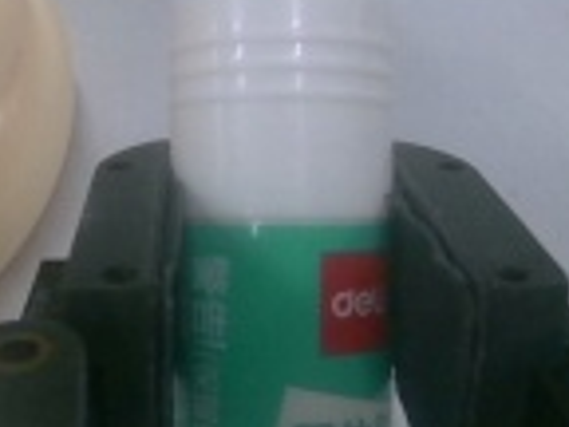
the spot at (243,29) depth (from camera) (metres): 0.086
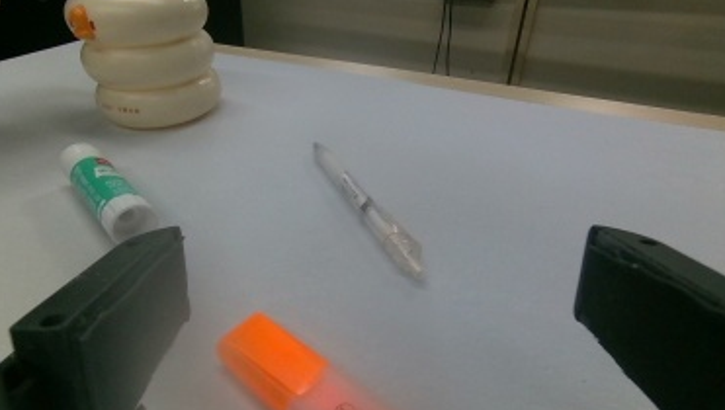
the spot at (550,43) depth (from camera) (metres): 1.367
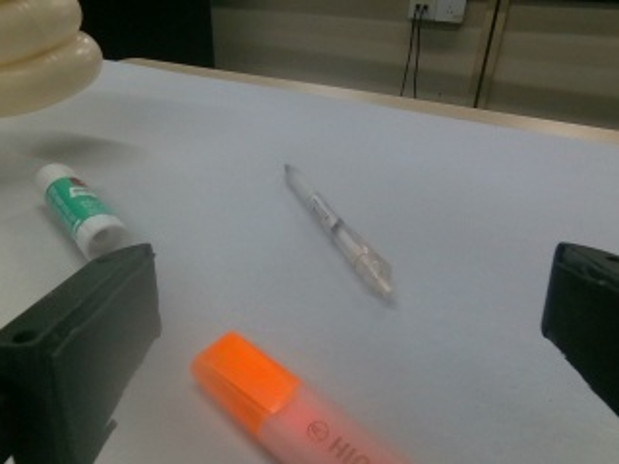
the spot at (78,57) depth (from camera) (metres): 0.291
